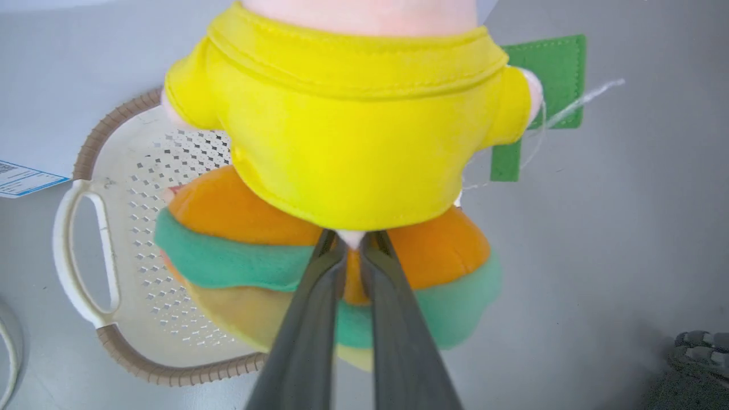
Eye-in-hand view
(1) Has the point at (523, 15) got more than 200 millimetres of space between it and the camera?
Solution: Yes
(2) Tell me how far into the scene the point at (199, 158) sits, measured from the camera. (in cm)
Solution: 33.1
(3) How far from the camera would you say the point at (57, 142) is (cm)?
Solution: 26.6
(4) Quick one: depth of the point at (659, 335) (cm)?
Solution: 37.7
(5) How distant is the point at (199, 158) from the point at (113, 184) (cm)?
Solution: 9.2
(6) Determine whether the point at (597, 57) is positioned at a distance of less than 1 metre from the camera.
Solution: Yes
